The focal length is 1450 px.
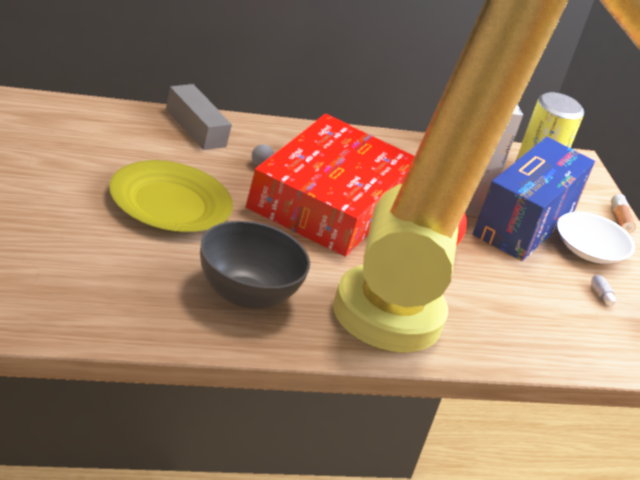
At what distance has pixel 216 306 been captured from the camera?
1.651 m

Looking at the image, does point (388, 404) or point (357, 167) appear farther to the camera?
point (388, 404)

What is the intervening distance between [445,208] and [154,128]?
52.1 centimetres

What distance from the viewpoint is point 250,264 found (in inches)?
67.51

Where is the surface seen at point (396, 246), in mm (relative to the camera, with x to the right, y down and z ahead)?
(84, 7, 1592)

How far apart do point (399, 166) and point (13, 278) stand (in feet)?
1.797

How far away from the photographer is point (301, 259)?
1.688 meters

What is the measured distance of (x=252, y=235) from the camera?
5.620 feet

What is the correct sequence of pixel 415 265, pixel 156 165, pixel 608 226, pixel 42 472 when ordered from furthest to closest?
pixel 42 472, pixel 608 226, pixel 156 165, pixel 415 265

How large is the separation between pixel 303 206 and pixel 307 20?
1.594ft

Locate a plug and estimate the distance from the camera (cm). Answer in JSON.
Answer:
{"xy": [603, 290], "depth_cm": 184.7}

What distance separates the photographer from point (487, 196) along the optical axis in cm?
187.7

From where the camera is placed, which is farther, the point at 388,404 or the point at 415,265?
the point at 388,404

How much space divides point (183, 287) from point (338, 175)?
0.931ft

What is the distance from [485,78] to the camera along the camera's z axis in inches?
58.64

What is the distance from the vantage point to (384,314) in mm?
1657

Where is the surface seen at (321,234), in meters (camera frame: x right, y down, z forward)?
(0.002, -0.007, 1.797)

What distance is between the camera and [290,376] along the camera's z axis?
159.3 cm
